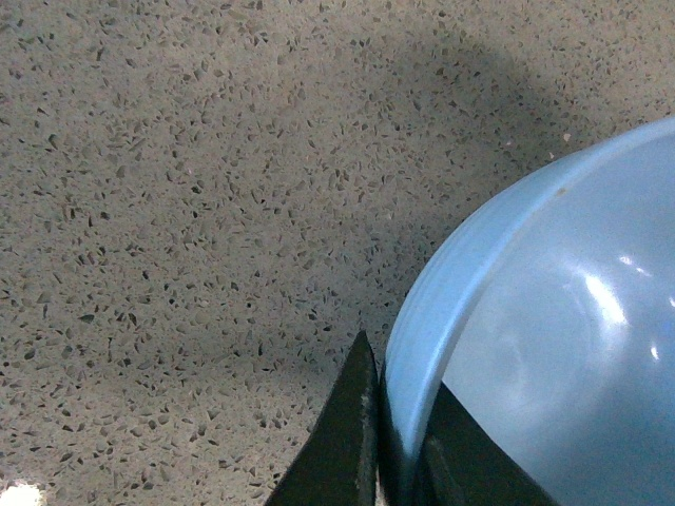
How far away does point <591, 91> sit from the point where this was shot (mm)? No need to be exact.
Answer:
179 mm
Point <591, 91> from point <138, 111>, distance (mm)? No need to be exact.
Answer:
180 mm
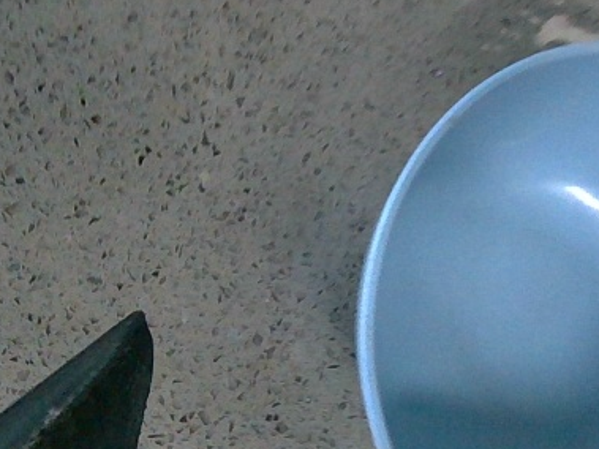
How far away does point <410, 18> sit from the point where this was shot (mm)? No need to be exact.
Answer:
205 mm
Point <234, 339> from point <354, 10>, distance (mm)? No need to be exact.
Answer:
110 mm
